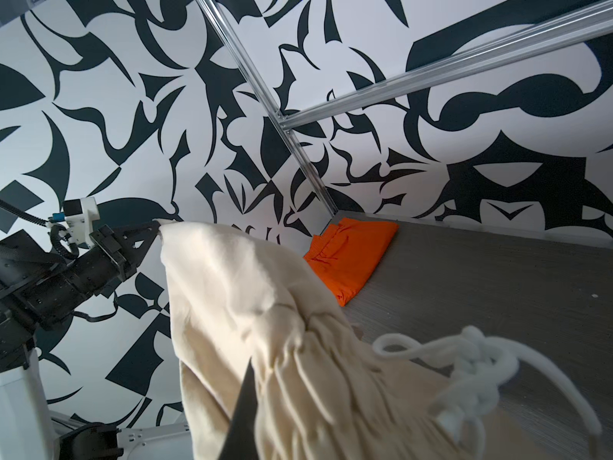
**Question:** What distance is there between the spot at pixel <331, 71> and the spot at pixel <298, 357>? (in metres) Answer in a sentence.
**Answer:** The real-world distance between the spot at pixel <331, 71> and the spot at pixel <298, 357> is approximately 0.717 metres.

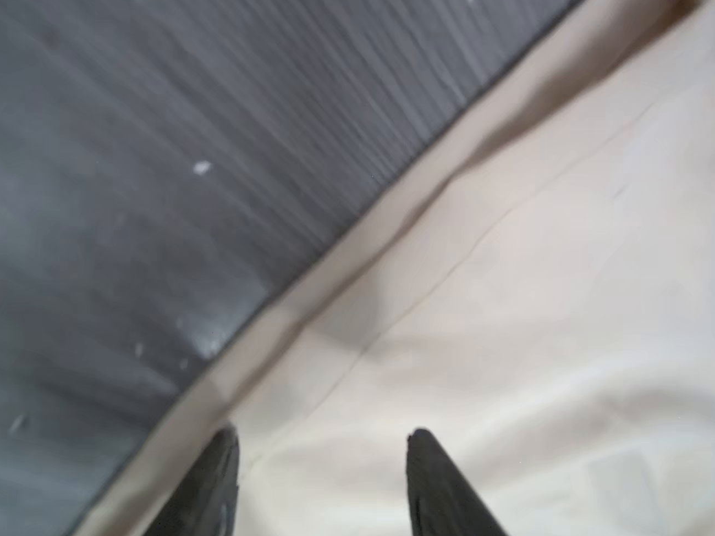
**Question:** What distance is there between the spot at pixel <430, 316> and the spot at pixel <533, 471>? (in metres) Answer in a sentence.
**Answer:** The real-world distance between the spot at pixel <430, 316> and the spot at pixel <533, 471> is approximately 0.106 metres.

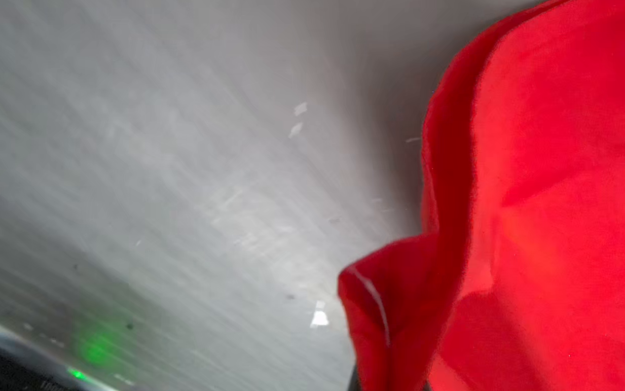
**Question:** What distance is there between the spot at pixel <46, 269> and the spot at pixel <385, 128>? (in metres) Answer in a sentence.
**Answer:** The real-world distance between the spot at pixel <46, 269> and the spot at pixel <385, 128> is approximately 0.188 metres.

